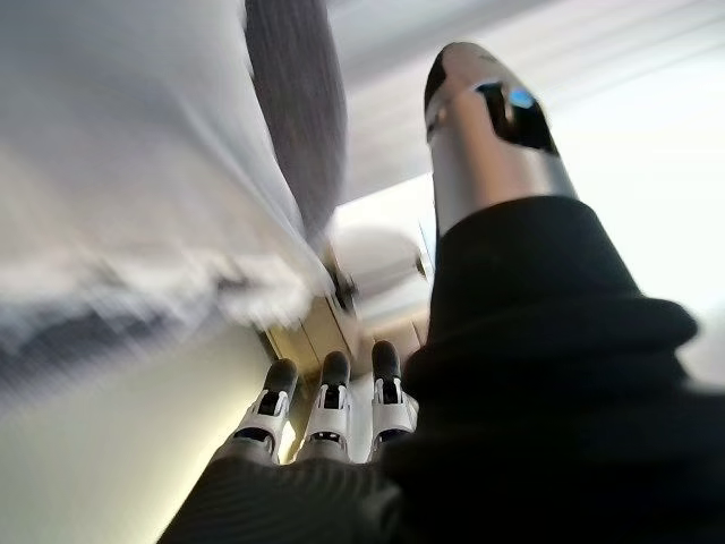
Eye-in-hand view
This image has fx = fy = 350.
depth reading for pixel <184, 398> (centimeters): 100
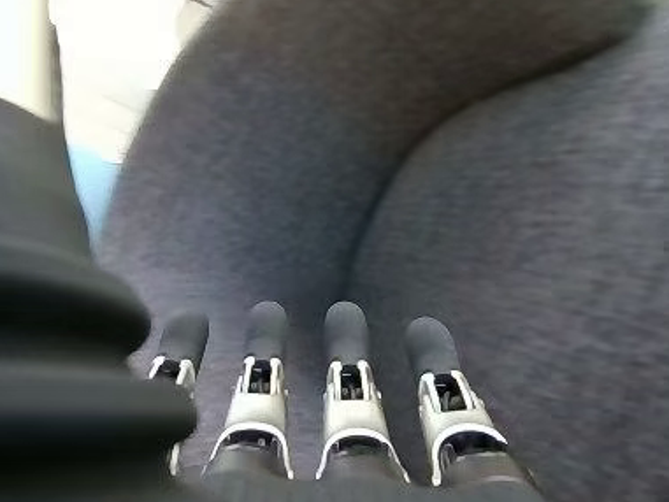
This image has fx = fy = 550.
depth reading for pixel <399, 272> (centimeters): 69
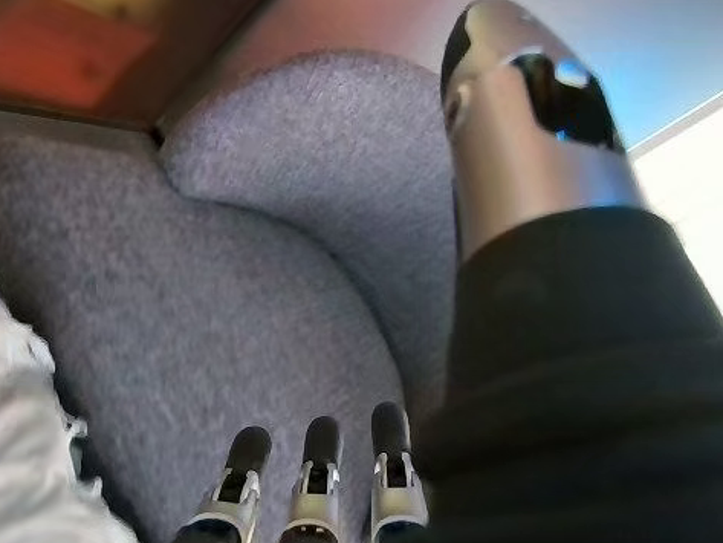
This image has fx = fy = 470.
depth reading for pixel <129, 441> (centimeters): 39
